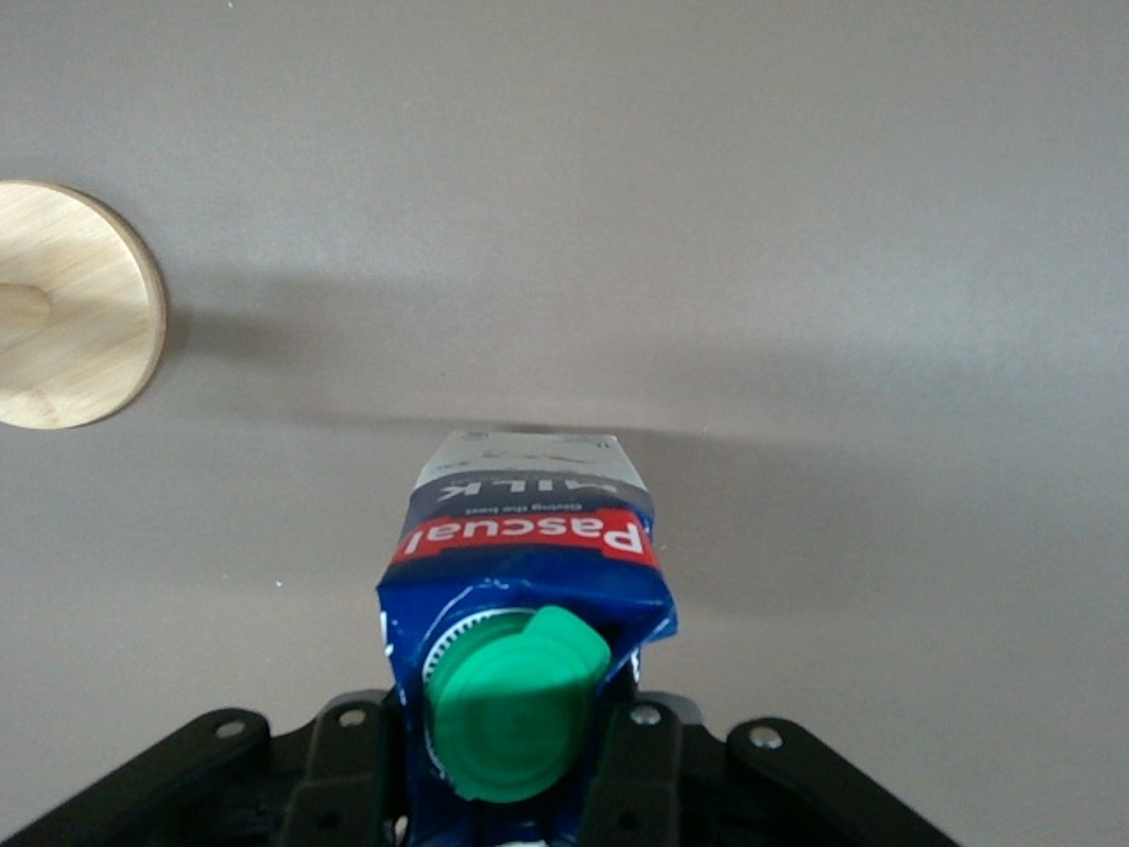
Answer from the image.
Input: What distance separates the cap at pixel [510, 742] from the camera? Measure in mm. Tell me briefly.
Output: Relative to the camera, the cap at pixel [510, 742] sits at a depth of 116 millimeters.
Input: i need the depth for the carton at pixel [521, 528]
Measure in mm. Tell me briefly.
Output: The carton at pixel [521, 528] has a depth from the camera of 152 millimeters.
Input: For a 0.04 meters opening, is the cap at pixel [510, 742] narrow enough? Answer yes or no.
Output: Yes.
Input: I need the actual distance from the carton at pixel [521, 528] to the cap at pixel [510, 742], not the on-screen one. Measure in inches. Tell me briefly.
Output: Straight-line distance, the carton at pixel [521, 528] to the cap at pixel [510, 742]: 1.9 inches.
